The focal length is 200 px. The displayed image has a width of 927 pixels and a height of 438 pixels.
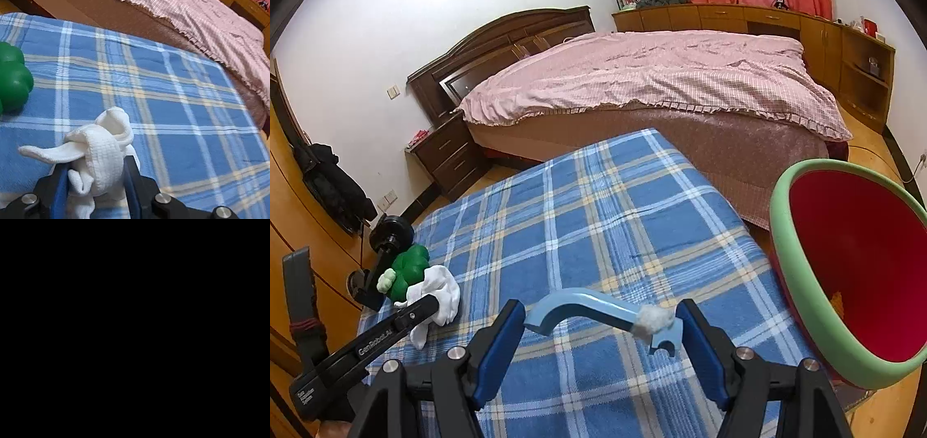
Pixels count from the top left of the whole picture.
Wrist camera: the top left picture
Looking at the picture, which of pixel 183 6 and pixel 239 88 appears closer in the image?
pixel 239 88

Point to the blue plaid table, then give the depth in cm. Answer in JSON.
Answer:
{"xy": [167, 96], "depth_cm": 24.8}

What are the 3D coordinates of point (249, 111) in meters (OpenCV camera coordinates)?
(0.452, 0.006, 0.700)

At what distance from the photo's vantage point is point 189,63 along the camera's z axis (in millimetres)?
334

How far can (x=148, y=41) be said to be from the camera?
12.37 inches

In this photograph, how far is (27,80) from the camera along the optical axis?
0.489 ft

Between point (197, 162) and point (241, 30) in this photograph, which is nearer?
point (197, 162)

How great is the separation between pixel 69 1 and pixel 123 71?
0.85m

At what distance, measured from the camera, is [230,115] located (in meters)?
0.29

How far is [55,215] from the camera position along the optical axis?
0.223ft

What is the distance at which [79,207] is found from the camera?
0.11 meters

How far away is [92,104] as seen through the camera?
0.19 m

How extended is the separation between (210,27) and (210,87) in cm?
55.1

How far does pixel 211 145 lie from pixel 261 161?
11.8cm

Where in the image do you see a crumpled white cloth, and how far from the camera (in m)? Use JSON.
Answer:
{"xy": [101, 155], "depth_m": 0.105}

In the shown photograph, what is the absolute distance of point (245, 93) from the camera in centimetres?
68.8

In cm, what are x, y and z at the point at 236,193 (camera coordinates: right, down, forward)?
(12.2, 9.5, 20.1)

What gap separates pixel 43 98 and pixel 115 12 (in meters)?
0.73

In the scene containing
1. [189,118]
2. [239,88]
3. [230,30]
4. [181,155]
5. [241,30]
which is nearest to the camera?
[181,155]
